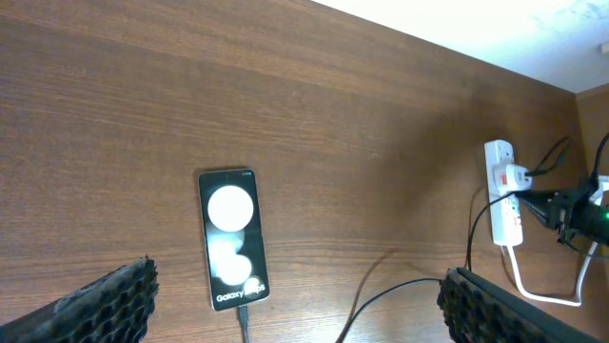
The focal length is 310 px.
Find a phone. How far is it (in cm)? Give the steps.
Location: (226, 186)
Edge pixels: (226, 170), (241, 304)
Size in the image = sqrt((241 - 226)^2 + (304 - 170)^2) = 135 px
Physical size: about 16.5 cm
Depth = focal length * physical size / size in the image = 310 * 16.5 / 135 = 37.9 cm
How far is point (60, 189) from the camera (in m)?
0.321
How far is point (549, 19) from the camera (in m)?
0.554
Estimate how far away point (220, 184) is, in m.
0.387
